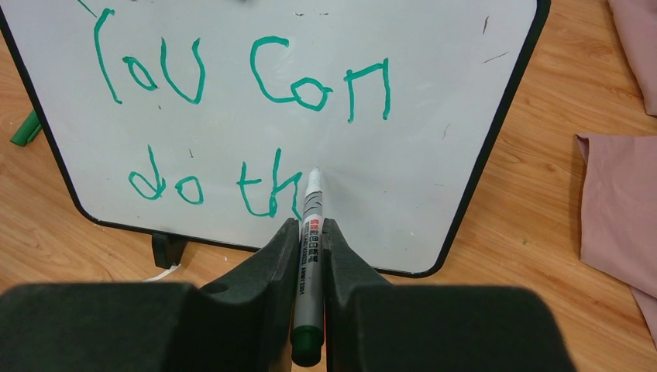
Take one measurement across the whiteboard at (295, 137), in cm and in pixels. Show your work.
Real size ≈ 29.9 cm
Edges: (48, 137), (494, 137)
Size in the image = 494 − 48 = 446 px
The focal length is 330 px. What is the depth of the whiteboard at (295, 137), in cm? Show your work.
Depth = focal length × real size / size in the image = 330 × 29.9 / 446 = 22.1 cm
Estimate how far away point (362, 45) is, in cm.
17.5
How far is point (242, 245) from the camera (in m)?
0.270
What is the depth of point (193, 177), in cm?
23.7
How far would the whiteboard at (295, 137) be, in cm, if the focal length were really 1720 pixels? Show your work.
Depth = focal length × real size / size in the image = 1720 × 29.9 / 446 = 115.3 cm
